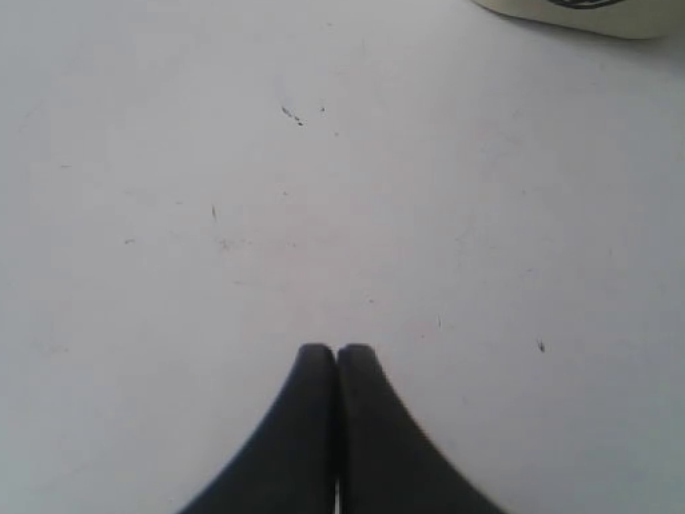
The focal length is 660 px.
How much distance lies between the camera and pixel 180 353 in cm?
22.1

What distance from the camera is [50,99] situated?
277 mm

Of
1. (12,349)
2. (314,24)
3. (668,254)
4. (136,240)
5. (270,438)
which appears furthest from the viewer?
(314,24)

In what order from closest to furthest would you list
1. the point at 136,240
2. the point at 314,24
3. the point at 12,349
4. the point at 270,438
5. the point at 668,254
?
1. the point at 270,438
2. the point at 12,349
3. the point at 136,240
4. the point at 668,254
5. the point at 314,24

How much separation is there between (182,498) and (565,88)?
0.288 m

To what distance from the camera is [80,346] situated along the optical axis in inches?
8.46

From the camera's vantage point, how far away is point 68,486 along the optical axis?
190 mm

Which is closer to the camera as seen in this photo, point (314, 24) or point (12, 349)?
point (12, 349)

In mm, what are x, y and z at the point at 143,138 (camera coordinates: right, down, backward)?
(-84, -50, -275)

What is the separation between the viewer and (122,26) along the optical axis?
0.316 metres

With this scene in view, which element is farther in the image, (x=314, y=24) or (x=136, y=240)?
(x=314, y=24)

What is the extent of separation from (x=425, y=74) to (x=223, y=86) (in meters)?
0.108

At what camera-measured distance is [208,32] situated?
328 millimetres

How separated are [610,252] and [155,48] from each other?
0.231 metres

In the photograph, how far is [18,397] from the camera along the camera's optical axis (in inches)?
7.92

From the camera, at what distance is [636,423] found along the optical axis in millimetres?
245

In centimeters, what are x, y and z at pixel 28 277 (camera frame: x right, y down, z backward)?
(-10.8, 0.7, -22.5)

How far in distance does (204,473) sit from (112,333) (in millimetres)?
56

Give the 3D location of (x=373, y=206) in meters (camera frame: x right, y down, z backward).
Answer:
(0.013, -0.022, -0.280)

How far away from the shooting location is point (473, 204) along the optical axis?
293 millimetres

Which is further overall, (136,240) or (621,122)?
(621,122)

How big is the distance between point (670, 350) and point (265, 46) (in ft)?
0.758

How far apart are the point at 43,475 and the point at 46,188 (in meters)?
0.109
